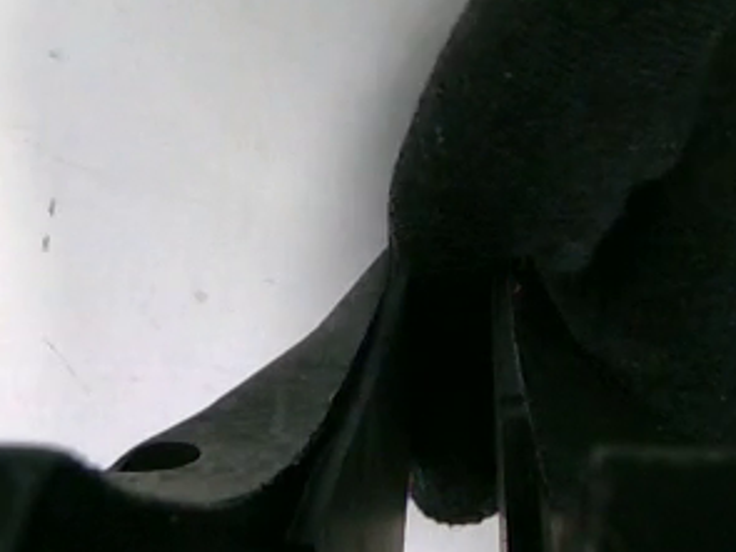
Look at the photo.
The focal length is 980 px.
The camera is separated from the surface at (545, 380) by 9 centimeters.
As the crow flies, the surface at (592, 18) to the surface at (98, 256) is 10 centimeters.
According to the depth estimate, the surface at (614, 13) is 12 centimeters from the camera.
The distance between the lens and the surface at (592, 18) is 12 centimeters.
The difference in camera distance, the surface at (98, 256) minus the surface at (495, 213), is 4 centimeters.
